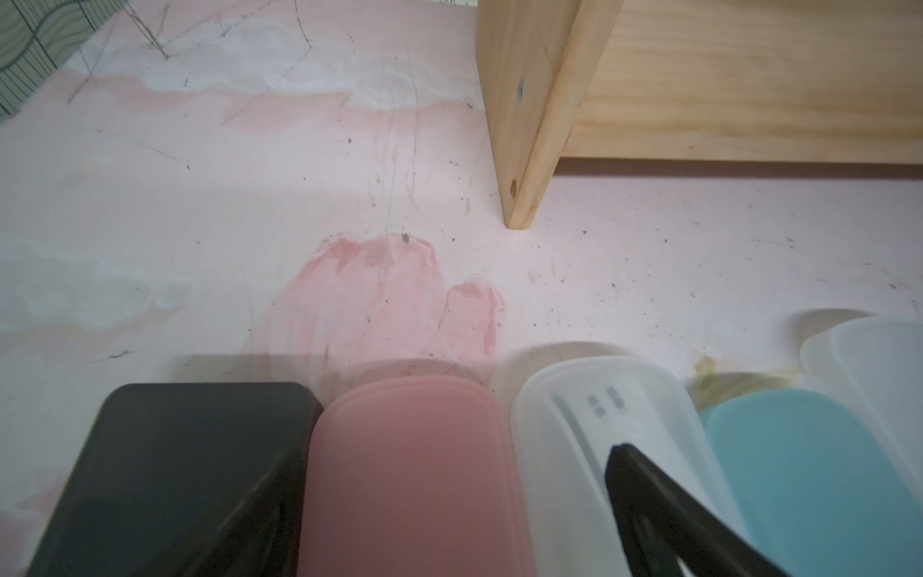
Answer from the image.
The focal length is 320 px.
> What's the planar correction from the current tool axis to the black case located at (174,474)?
Left 4 inches; down 0 inches.
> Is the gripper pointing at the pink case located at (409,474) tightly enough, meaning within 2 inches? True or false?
True.
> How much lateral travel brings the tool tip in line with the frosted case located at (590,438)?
Right 2 inches.
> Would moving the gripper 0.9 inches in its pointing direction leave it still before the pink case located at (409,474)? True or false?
False.
